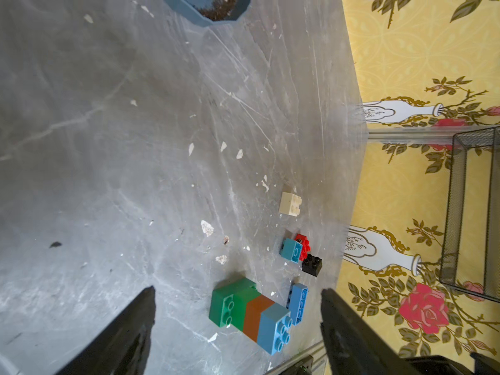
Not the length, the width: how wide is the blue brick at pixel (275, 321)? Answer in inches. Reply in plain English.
1.2 inches wide.

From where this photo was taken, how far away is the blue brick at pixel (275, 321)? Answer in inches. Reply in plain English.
The blue brick at pixel (275, 321) sits about 8.3 inches away.

